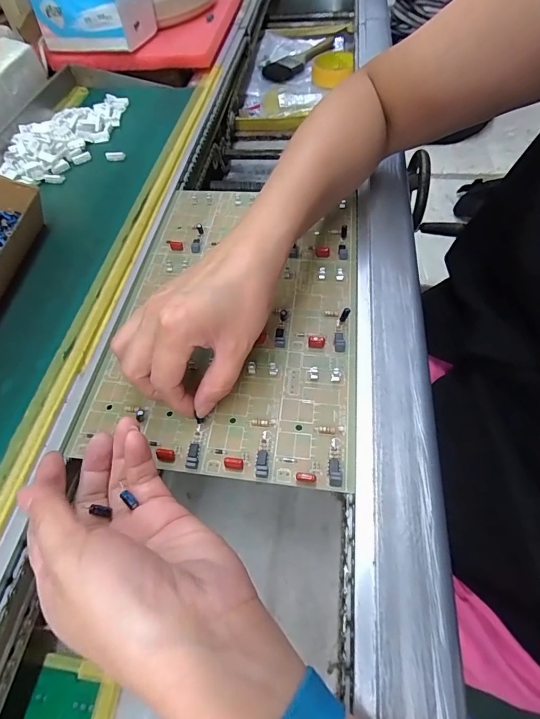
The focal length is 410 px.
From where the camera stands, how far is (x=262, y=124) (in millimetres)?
635

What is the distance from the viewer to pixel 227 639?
16.0 cm

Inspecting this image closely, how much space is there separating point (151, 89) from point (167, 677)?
61.6cm

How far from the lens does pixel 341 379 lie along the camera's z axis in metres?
0.297

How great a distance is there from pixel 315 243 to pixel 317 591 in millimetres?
282

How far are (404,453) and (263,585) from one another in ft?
0.511

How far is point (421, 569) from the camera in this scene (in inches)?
8.71

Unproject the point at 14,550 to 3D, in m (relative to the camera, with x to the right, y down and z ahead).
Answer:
(-0.148, 0.109, 0.245)

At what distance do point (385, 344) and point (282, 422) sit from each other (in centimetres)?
9.1

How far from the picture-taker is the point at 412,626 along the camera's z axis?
0.210 m

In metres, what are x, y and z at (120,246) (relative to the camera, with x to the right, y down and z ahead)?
(-0.136, -0.104, 0.363)

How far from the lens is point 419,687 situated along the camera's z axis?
19.8 centimetres

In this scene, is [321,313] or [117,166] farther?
[117,166]

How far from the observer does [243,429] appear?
0.922ft

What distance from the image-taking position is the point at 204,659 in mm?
153

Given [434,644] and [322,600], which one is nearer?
[434,644]

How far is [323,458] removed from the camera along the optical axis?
10.52 inches

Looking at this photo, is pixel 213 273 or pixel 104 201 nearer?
pixel 213 273

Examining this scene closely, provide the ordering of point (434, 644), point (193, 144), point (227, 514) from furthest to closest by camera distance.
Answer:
point (193, 144), point (227, 514), point (434, 644)

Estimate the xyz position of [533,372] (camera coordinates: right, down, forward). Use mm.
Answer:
(163, 6, 262)

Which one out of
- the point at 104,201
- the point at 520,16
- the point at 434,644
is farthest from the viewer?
the point at 104,201

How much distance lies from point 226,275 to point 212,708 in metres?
0.190

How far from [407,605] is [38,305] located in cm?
33.0
